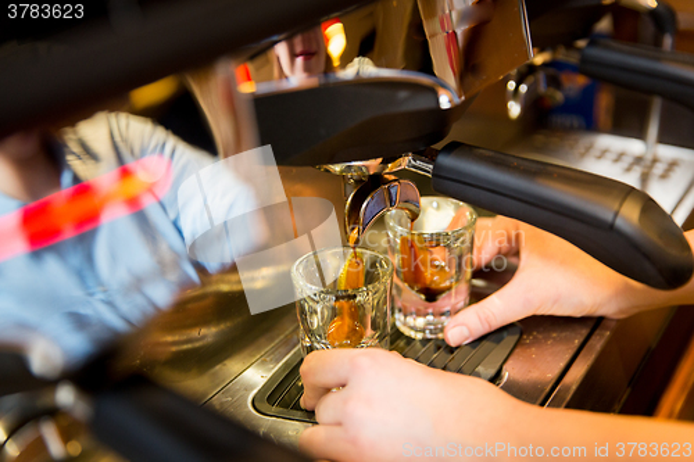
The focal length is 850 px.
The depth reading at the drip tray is 485 mm.
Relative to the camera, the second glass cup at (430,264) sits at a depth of 492 mm.
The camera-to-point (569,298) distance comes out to 491 mm.
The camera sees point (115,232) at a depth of 419 mm.
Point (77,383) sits 396 mm from the camera.
